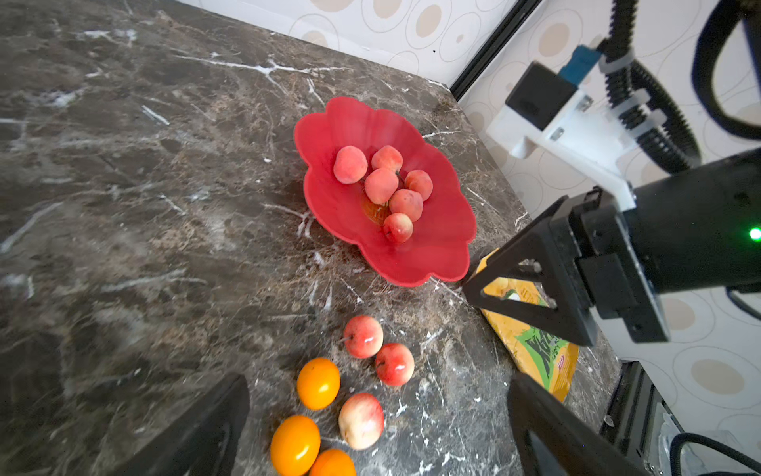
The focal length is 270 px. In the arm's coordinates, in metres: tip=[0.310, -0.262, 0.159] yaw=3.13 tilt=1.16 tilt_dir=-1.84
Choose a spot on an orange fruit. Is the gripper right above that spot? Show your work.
Orange fruit: at (318, 382)
Spot straight below the gripper: (277, 415)
Offset right in the image ≈ 0.019 m
Offset up in the image ≈ 0.018 m
Image right, in the arm's axes = (cos(yaw), sin(yaw)) = (cos(3.13), sin(3.13)) = (-1.000, 0.012)
Image up, in the arm's axes = (-sin(yaw), cos(yaw)) = (-0.012, -1.000)
Move = offset right × image right + offset up × image up = 0.019 × (-1.000, 0.012) + 0.018 × (-0.012, -1.000) = (-0.019, -0.018) m
Target = tip + move = (0.310, -0.262) + (-0.019, -0.018) = (0.291, -0.280) m
Distance to move = √((-0.019)² + (-0.018)²) = 0.026 m
Lined up (within 0.02 m)? 0.026 ≥ 0.02, so no
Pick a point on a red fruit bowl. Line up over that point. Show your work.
Red fruit bowl: at (434, 253)
Spot straight below the gripper: (277, 415)
Offset right in the image ≈ 0.155 m
Offset up in the image ≈ 0.168 m
Image right, in the arm's axes = (cos(yaw), sin(yaw)) = (cos(3.13), sin(3.13)) = (-1.000, 0.012)
Image up, in the arm's axes = (-sin(yaw), cos(yaw)) = (-0.012, -1.000)
Move = offset right × image right + offset up × image up = 0.155 × (-1.000, 0.012) + 0.168 × (-0.012, -1.000) = (-0.157, -0.166) m
Target = tip + move = (0.310, -0.262) + (-0.157, -0.166) = (0.153, -0.428) m
Distance to move = √((-0.157)² + (-0.166)²) = 0.228 m
Lined up before the move (within 0.02 m)? 0.228 ≥ 0.02, so no
